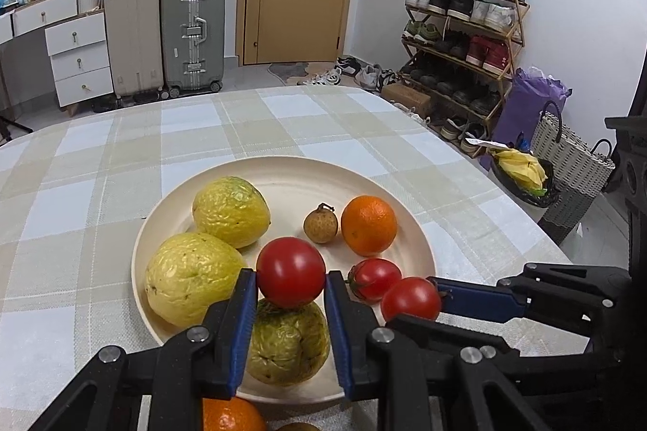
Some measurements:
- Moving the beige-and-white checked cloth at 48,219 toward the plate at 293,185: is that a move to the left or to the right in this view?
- Right
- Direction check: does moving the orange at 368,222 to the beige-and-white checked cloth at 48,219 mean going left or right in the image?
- Left
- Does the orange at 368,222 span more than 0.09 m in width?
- Nope
